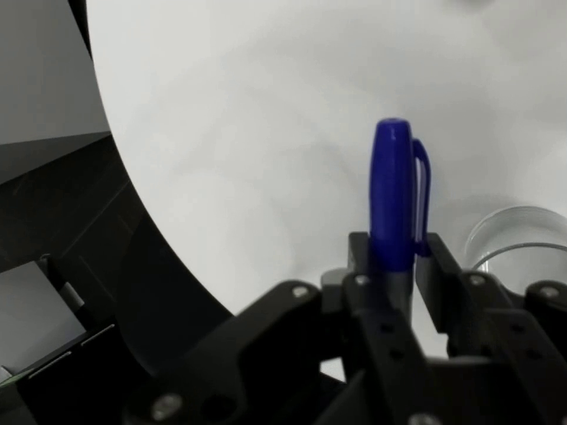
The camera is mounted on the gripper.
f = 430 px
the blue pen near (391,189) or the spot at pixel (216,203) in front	The blue pen near (391,189)
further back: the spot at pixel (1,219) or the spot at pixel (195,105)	The spot at pixel (1,219)
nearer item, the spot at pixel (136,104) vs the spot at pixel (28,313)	The spot at pixel (136,104)
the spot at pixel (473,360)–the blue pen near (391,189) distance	70 millimeters
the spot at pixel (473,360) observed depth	95 millimeters
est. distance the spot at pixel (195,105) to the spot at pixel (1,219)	1595 millimeters
